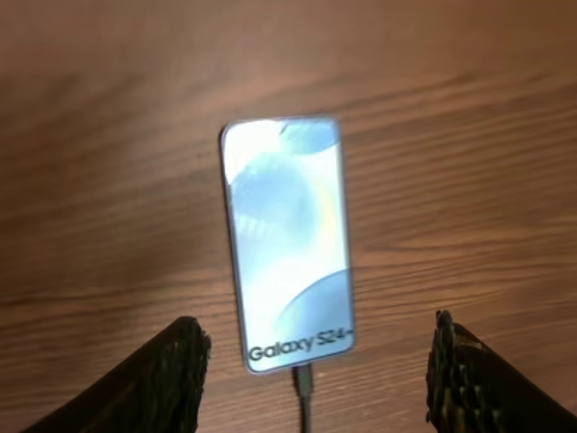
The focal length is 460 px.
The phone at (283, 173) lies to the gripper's left.
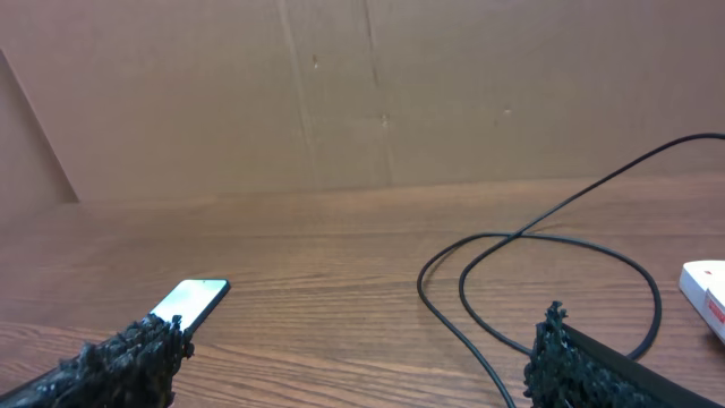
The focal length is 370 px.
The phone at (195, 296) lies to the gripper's left.
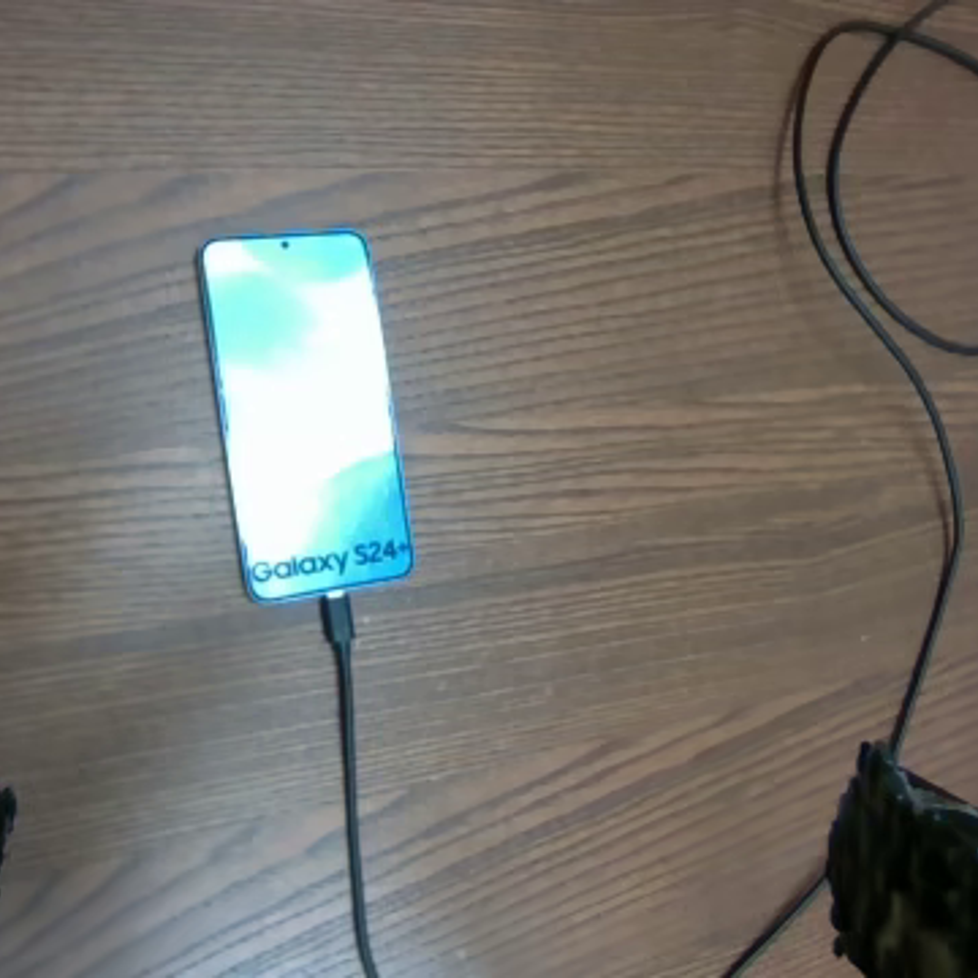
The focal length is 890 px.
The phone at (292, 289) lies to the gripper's left.
